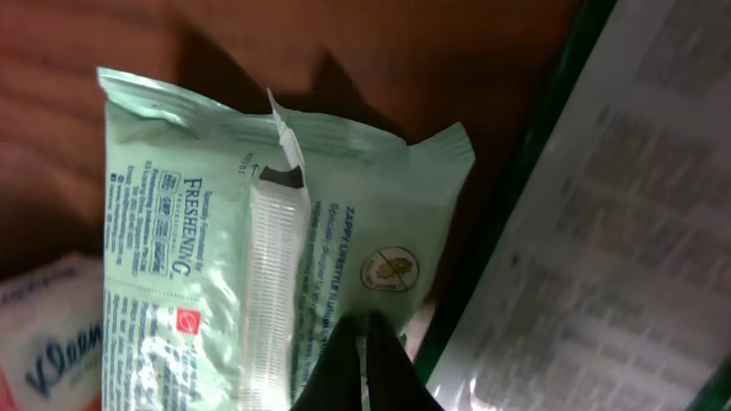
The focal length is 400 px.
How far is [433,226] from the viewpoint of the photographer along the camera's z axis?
3.45 inches

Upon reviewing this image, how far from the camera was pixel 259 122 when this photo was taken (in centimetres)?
9.7

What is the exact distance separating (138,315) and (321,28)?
7.9cm

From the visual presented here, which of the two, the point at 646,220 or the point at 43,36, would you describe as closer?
the point at 646,220

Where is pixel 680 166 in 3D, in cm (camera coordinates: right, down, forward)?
(6.3, -0.8, 8.1)

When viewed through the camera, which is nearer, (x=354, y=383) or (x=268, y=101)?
(x=354, y=383)

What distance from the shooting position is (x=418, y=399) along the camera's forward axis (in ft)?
0.201

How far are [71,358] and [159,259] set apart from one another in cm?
3.7

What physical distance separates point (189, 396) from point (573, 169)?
3.88 inches

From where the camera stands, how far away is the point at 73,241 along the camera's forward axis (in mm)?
123

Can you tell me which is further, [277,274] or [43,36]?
[43,36]

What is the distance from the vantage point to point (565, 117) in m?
0.085

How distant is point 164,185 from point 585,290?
0.094 metres

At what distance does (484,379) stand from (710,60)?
0.081 metres

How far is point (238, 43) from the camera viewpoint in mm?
101

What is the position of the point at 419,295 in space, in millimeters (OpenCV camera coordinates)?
(12, 21, 93)

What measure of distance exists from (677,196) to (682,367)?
0.036 m

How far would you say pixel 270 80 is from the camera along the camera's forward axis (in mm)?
102

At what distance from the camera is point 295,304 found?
0.277 feet

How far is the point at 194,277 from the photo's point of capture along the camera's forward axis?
0.276ft

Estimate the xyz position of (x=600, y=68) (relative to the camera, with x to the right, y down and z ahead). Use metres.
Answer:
(0.048, -0.028, 0.082)
